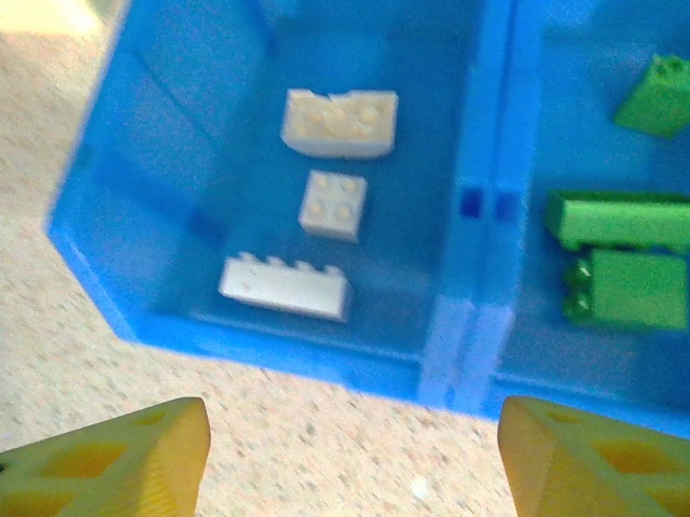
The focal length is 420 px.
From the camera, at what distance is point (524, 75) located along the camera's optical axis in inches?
5.37

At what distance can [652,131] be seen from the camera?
9.11 inches

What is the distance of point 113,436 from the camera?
0.235 ft

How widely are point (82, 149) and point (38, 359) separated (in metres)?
0.176

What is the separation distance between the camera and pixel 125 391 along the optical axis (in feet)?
0.819

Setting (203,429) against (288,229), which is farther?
(288,229)

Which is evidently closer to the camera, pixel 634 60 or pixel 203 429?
pixel 203 429

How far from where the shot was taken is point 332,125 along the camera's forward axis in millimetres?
243

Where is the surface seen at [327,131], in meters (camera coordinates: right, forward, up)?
(-0.011, 0.243, 0.075)

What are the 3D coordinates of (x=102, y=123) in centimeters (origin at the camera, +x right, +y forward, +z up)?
(-9.3, 15.9, 5.3)

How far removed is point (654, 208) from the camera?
0.190m

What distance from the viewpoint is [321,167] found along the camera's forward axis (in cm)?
26.0

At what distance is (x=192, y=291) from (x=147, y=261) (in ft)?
0.139

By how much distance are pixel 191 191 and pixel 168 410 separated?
0.156m

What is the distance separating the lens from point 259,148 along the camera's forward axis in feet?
0.889

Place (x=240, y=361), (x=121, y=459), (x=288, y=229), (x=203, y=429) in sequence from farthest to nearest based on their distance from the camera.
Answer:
1. (x=288, y=229)
2. (x=240, y=361)
3. (x=203, y=429)
4. (x=121, y=459)

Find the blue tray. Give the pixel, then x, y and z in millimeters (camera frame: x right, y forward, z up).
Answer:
(474, 270), at (38, 124, -2)

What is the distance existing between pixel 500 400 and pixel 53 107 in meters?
0.359
